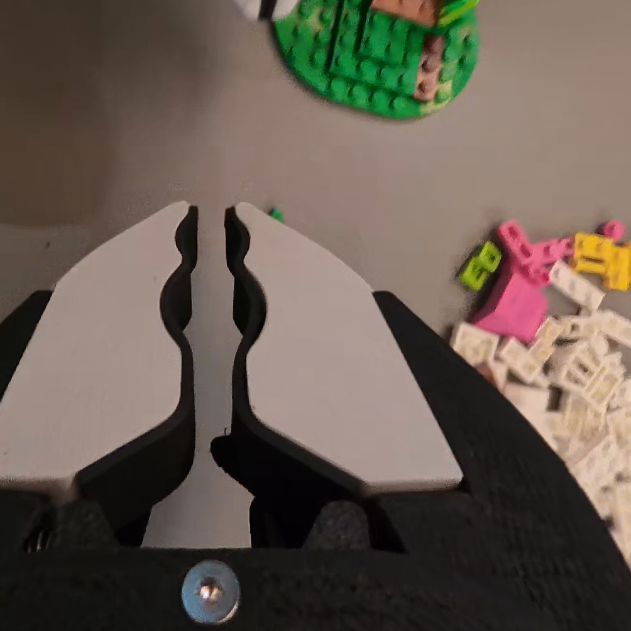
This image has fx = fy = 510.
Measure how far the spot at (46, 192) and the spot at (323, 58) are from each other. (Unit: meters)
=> Around 0.105 m
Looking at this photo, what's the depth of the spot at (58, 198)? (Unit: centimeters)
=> Around 14.6 cm
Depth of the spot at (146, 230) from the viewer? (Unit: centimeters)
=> Around 10.6 cm
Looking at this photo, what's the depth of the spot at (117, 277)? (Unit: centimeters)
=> Around 9.3 cm
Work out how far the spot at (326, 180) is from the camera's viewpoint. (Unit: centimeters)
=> Around 17.9 cm
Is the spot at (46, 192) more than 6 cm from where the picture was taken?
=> Yep
